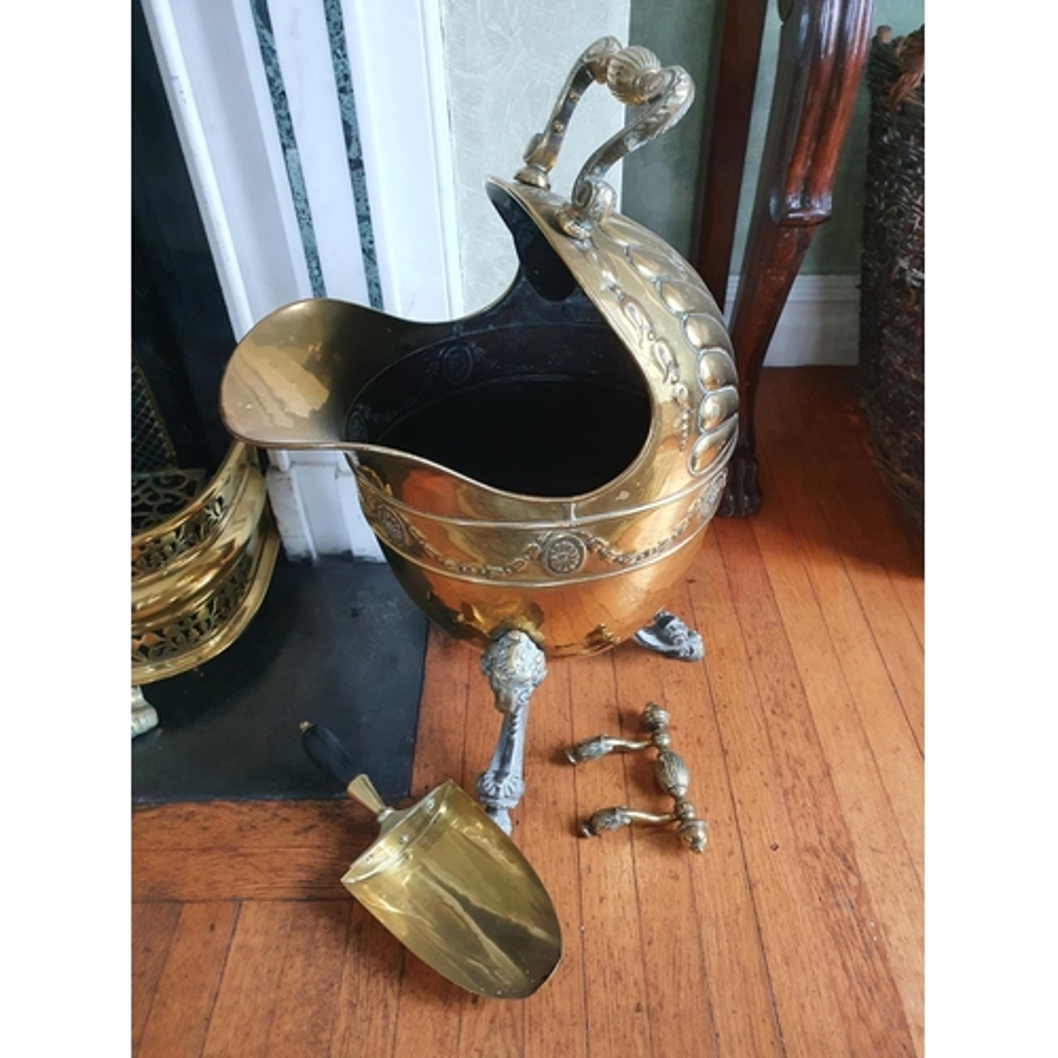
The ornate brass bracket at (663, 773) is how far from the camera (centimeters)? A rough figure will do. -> ~91 cm
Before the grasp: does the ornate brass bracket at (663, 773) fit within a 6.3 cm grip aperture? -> nope
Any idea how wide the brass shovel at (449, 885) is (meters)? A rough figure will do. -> ~0.10 m
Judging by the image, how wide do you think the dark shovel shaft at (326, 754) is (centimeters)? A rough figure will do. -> ~2 cm
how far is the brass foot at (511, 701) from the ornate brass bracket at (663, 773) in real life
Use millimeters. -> ~165 mm
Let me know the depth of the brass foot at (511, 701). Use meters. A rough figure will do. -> ~0.81 m
